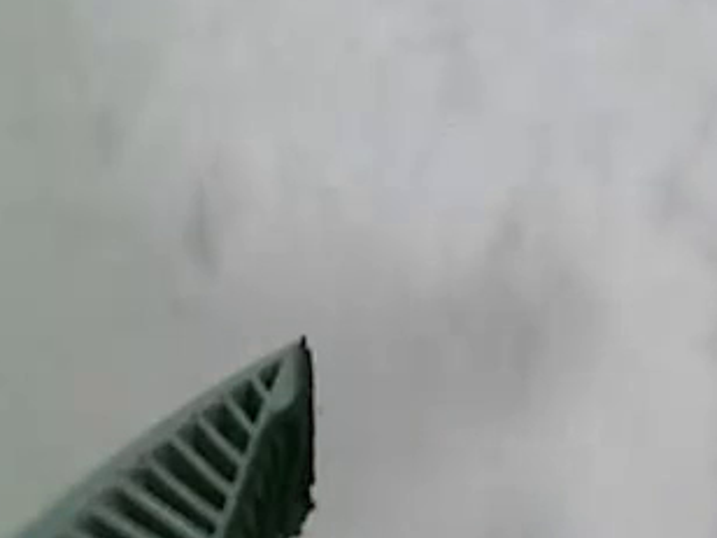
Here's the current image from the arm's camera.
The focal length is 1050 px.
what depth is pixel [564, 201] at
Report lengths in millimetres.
172 millimetres
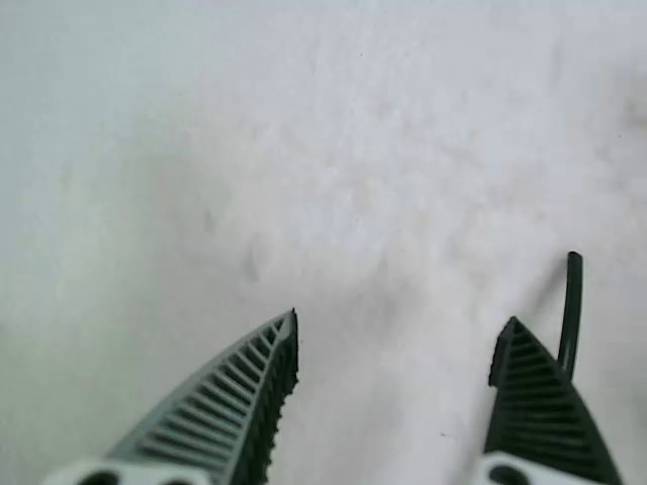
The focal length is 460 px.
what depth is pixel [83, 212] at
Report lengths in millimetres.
212 millimetres
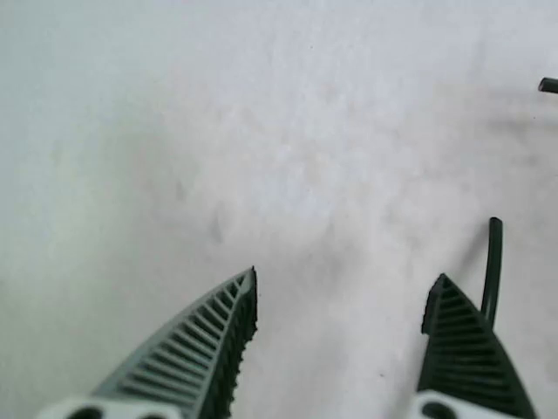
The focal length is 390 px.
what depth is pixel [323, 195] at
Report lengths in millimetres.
179 millimetres
